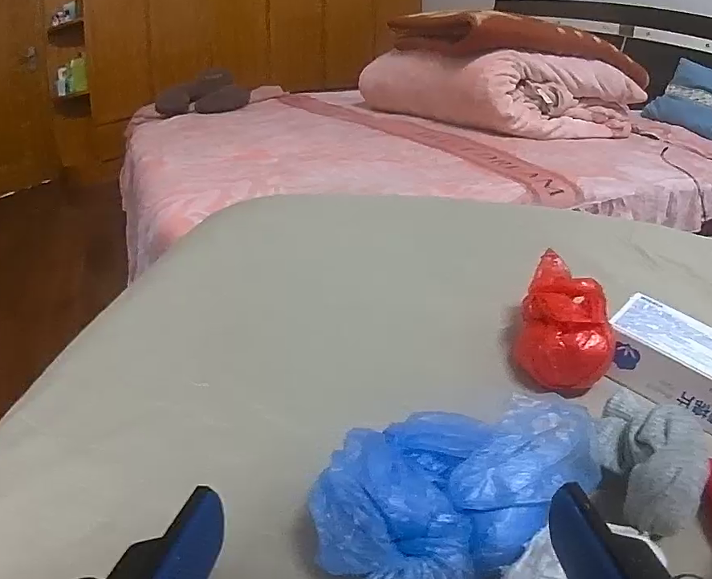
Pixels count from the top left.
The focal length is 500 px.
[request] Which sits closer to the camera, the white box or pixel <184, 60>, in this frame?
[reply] Comparing the white box and pixel <184, 60>, the smaller distance from the camera belongs to the white box.
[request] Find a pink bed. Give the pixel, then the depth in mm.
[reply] <403, 156>, 928 millimeters
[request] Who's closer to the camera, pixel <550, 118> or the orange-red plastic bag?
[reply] Depth-wise, of pixel <550, 118> and the orange-red plastic bag, the nearer is the orange-red plastic bag.
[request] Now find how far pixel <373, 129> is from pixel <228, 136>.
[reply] The estimated distance from pixel <373, 129> to pixel <228, 136> is 361 millimeters.
